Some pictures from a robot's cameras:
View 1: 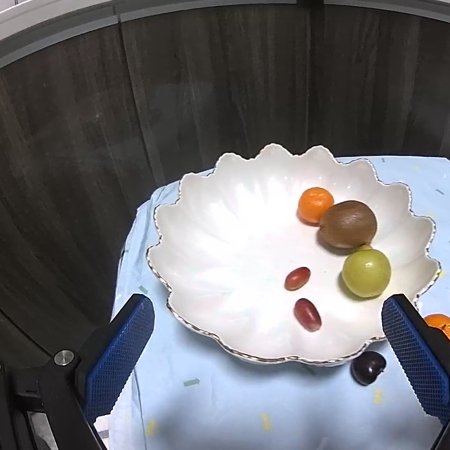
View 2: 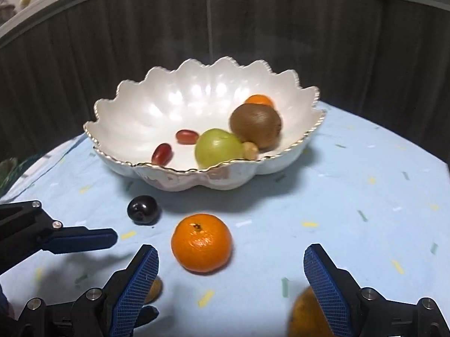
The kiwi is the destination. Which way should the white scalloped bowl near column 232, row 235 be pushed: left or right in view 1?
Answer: Right
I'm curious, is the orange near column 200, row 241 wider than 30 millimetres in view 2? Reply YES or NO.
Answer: YES
